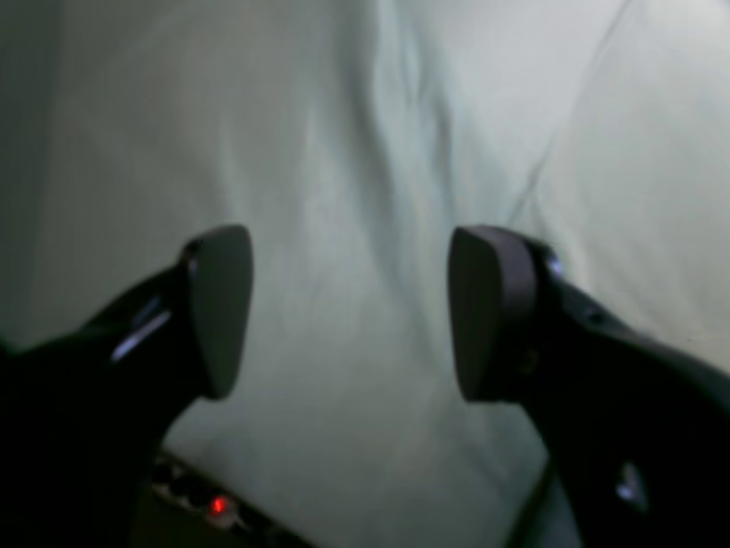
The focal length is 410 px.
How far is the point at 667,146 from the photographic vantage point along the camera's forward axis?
34.1cm

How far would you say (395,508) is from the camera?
0.683ft

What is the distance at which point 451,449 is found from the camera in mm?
225

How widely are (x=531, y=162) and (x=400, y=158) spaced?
3.91 inches

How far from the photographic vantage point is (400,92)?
0.887ft

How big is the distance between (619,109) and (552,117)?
7.2 centimetres

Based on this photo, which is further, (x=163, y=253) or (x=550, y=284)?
(x=163, y=253)

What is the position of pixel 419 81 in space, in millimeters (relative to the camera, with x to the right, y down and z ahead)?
(36, -129, 278)

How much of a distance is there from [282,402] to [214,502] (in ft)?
0.171

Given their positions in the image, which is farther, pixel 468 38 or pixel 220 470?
pixel 468 38

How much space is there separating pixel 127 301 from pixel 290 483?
0.154 metres

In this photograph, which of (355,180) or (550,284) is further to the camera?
(355,180)

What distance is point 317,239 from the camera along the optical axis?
9.05 inches

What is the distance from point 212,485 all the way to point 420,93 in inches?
10.12

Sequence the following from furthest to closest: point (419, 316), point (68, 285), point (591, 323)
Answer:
point (419, 316) > point (68, 285) > point (591, 323)

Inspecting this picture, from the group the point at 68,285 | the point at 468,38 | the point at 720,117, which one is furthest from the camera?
the point at 720,117

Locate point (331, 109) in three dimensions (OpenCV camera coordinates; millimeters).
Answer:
(-21, -100, 252)

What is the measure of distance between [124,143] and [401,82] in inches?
6.72

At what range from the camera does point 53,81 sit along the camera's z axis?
20.5 centimetres

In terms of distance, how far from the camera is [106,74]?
21.4 cm

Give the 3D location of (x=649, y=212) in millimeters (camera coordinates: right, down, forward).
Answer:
(214, -46, 316)

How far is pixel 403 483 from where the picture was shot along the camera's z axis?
0.212 meters

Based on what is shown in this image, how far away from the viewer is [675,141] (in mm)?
346
